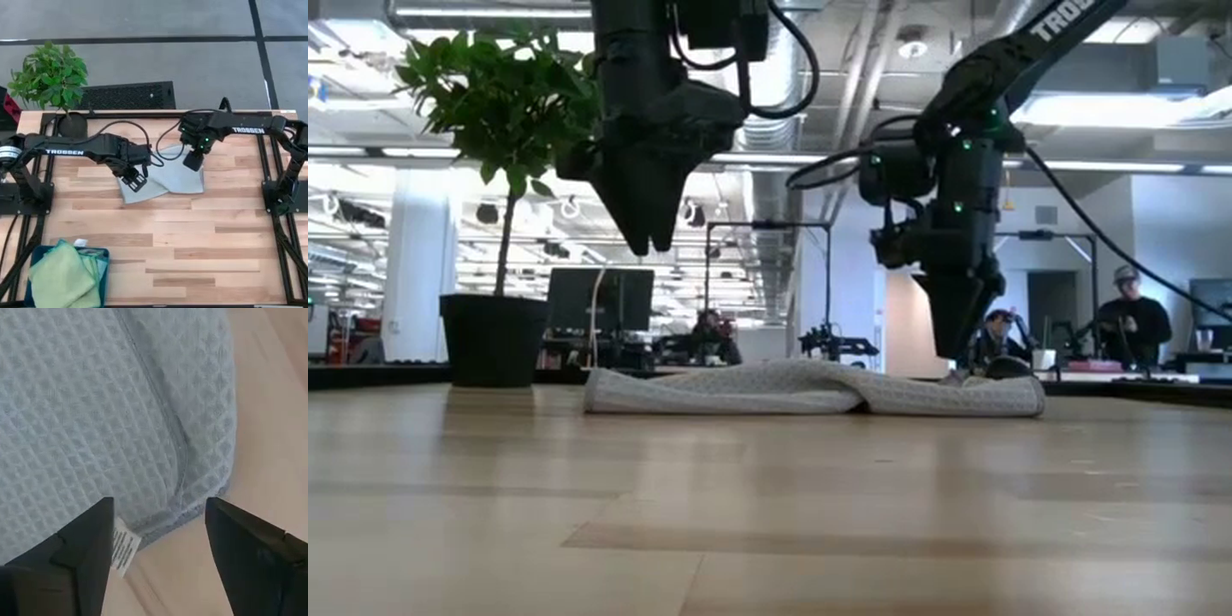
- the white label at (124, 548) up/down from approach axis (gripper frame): 4.7 cm down
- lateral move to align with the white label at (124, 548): 1.5 cm to the left
